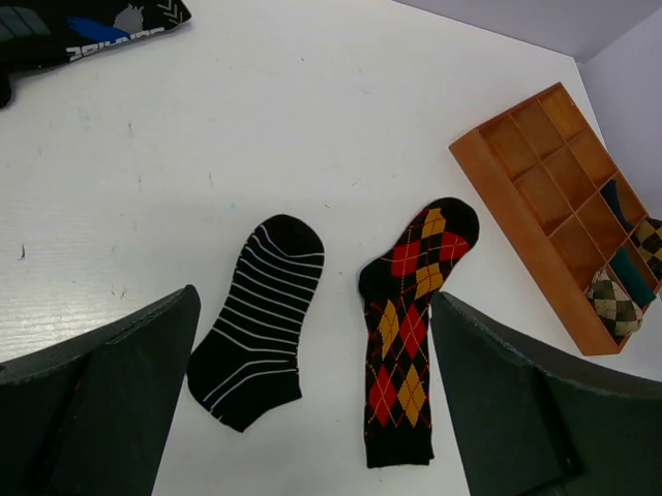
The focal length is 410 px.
Depth-wise, along the approach, the argyle sock @ (398, 284) lies in front of the fingers by 7 in.
For the fingers to line up with the argyle sock @ (398, 284), the hand should shift 3 in to the right.
